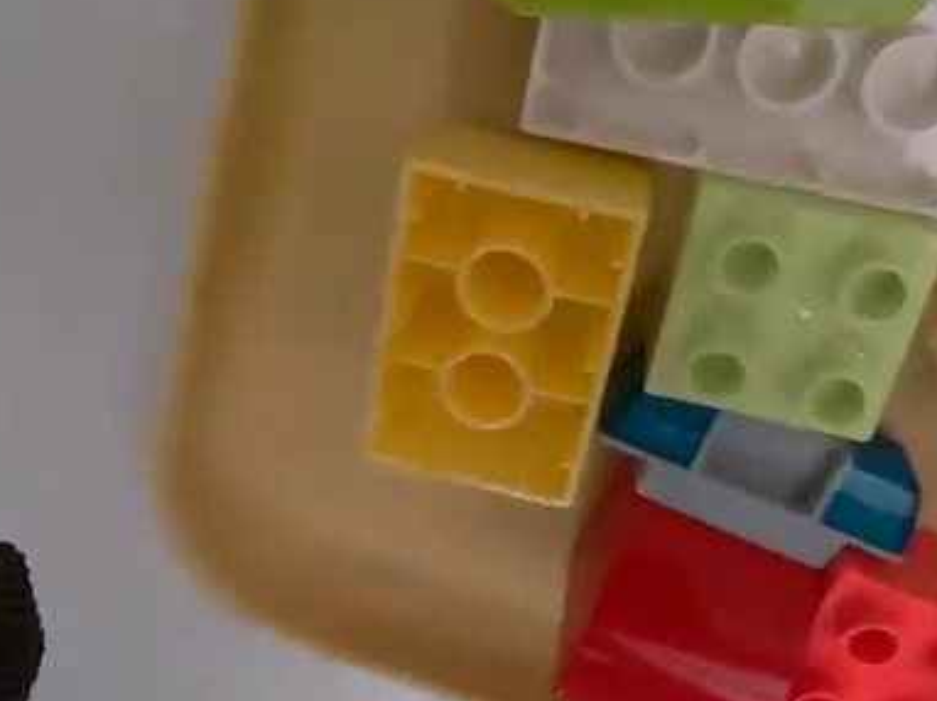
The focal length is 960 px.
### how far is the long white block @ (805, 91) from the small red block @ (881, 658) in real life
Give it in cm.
It's about 9.4 centimeters.

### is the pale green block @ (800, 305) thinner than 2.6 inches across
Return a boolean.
True

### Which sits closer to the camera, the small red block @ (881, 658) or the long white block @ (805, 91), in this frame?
the long white block

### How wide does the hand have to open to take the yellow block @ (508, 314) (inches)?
It measures about 1.3 inches.

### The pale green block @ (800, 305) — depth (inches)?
5.4 inches or so.

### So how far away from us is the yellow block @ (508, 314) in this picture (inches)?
Estimated at 5.5 inches.

